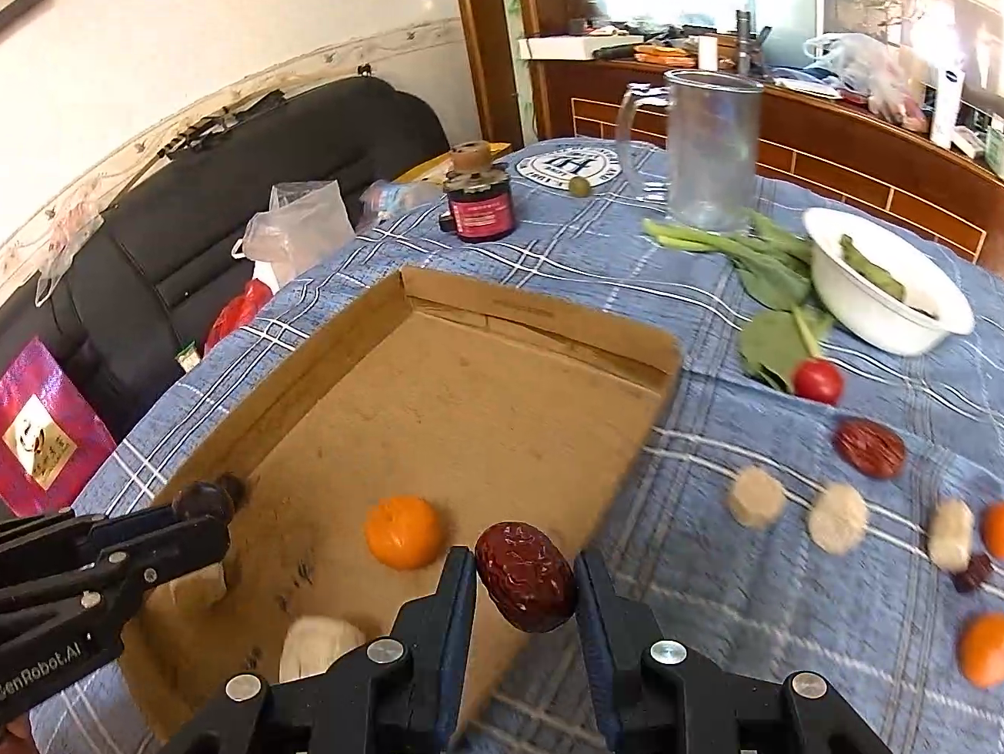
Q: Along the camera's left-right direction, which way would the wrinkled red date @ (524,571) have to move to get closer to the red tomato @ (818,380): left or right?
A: right
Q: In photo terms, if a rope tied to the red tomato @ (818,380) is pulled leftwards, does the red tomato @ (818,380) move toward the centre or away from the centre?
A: toward the centre
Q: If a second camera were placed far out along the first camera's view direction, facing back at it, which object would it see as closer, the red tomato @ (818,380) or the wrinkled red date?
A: the red tomato
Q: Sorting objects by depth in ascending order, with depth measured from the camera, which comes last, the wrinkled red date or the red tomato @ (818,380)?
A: the red tomato
